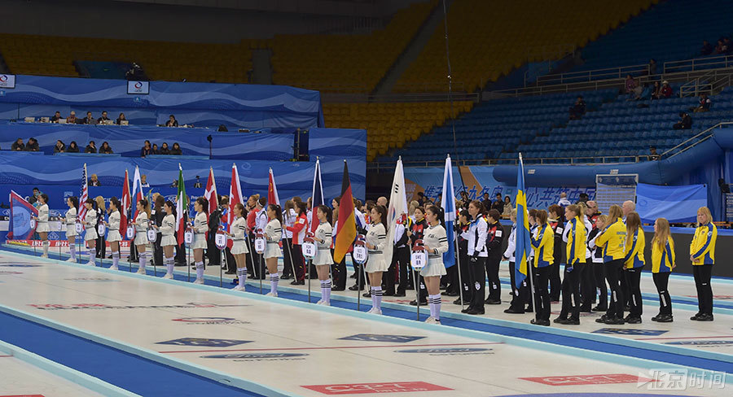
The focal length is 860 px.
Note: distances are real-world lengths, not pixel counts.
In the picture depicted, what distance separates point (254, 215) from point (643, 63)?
2145cm

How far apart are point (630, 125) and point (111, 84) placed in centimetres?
1961

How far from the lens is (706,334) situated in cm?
1170

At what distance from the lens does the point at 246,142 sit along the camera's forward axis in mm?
32156

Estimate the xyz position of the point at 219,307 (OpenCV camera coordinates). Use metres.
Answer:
(-2.43, 1.81, 14.16)

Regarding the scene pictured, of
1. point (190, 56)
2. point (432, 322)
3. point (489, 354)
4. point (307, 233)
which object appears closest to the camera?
point (489, 354)

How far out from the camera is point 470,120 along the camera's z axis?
36.6 metres

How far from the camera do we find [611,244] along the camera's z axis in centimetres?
1267

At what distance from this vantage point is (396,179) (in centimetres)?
1390

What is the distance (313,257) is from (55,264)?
1055 centimetres

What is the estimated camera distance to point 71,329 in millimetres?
11164

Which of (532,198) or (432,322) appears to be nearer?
(432,322)

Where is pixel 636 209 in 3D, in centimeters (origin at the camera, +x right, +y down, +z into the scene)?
(739, 30, 2342)

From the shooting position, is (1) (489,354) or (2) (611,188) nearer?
(1) (489,354)

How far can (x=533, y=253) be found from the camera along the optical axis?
12477mm

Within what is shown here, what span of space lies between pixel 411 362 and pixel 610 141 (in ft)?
73.3

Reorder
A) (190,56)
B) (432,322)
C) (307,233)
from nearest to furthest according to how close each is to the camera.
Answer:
(432,322) → (307,233) → (190,56)

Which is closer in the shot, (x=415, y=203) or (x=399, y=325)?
(x=399, y=325)

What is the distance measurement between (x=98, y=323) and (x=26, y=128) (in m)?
20.2

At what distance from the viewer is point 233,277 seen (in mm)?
19516

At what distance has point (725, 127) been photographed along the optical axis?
2673 cm

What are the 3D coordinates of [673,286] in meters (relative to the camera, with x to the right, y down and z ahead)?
(6.50, 1.87, 18.16)

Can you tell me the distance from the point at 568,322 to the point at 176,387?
21.5ft
